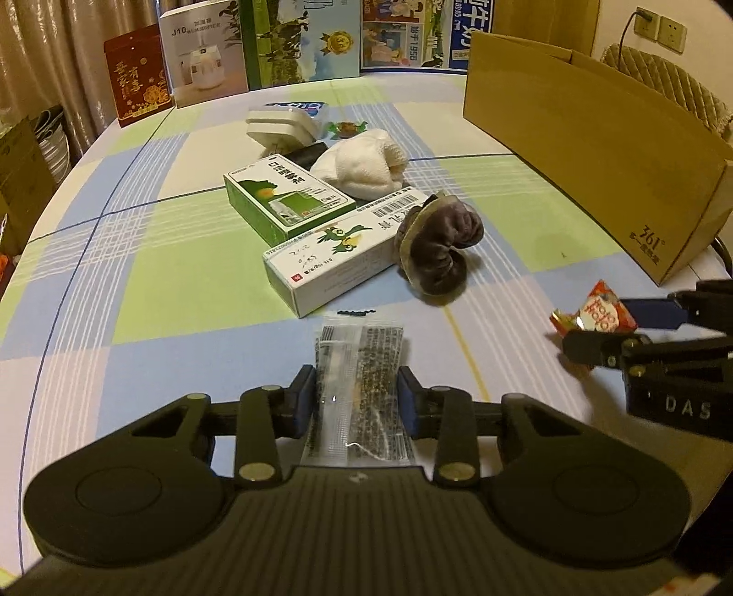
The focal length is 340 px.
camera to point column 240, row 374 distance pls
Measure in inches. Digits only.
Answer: 6.8
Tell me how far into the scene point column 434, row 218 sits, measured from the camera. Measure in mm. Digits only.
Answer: 178
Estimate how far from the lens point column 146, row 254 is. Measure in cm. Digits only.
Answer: 23.9
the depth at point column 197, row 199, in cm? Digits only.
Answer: 28.7
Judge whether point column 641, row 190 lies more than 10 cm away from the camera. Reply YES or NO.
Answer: YES
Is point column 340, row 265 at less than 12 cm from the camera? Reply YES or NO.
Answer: NO
